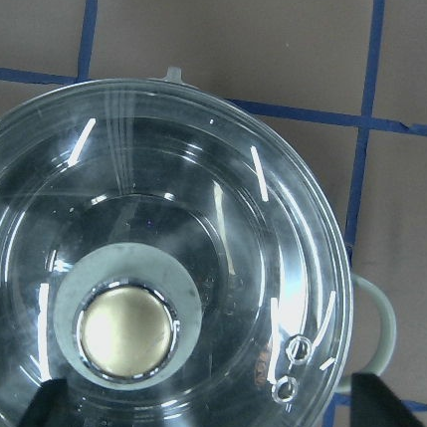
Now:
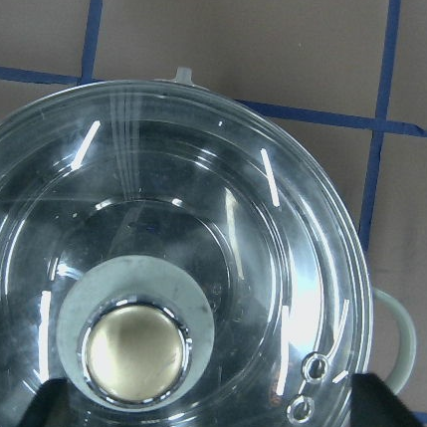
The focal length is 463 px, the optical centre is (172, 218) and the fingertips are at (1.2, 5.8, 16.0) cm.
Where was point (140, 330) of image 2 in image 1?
[131, 310]
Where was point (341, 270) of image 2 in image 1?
[324, 258]
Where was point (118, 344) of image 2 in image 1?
[111, 323]
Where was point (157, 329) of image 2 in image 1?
[147, 309]
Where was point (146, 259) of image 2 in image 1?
[137, 246]
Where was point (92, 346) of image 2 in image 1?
[86, 325]
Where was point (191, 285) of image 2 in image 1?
[180, 270]
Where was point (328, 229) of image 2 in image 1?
[311, 220]
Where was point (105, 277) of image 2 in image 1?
[98, 262]
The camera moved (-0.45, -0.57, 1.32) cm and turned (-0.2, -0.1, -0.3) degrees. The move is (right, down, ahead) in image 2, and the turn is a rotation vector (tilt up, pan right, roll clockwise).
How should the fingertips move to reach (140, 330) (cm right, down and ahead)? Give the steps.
Same point in image 1: (131, 310)
Lens distortion: small
With the camera's turn undone = (131, 310) rotated by (0.2, 0.1, 0.3) degrees = (131, 308)
Shift in y = 308 - 330 = -22 px
Pixels from centre = 308 - 218 = 90 px
Depth = (focal length · move down - pixels from centre · move ahead) / shift = (463 · (-0.57) - 90 · 1.32) / (-22) = (-263.91 - 118.8) / (-22) = -382.71 / (-22) = 17.4 cm
Right of the camera = (x - centre x) · depth / focal length = (140 - 172) · 17.4 / 463 = -1.2 cm
Down from the camera = (y - centre y) · depth / focal length = (330 - 218) · 17.4 / 463 = 4.2 cm
From the fingertips = (right, down, depth) - fingertips = (-1.2, 4.2, 17.4) - (1.2, 5.8, 16.0) = (-2.4, -1.6, 1.4) cm
Is that point where the fingertips would close? no
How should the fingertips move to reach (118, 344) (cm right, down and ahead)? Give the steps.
Same point in image 1: (111, 323)
Lens distortion: small
With the camera's turn undone = (111, 323) rotated by (0.2, 0.1, 0.3) degrees = (111, 321)
Shift in y = 321 - 344 = -23 px
Pixels from centre = 321 - 218 = 103 px
Depth = (focal length · move down - pixels from centre · move ahead) / shift = (463 · (-0.57) - 103 · 1.32) / (-23) = (-263.91 - 135.96) / (-23) = -399.87 / (-23) = 17.4 cm
Right of the camera = (x - centre x) · depth / focal length = (118 - 172) · 17.4 / 463 = -2.0 cm
Down from the camera = (y - centre y) · depth / focal length = (344 - 218) · 17.4 / 463 = 4.7 cm
From the fingertips = (right, down, depth) - fingertips = (-2.0, 4.7, 17.4) - (1.2, 5.8, 16.0) = (-3.2, -1.1, 1.4) cm
Is that point where the fingertips would close? maybe
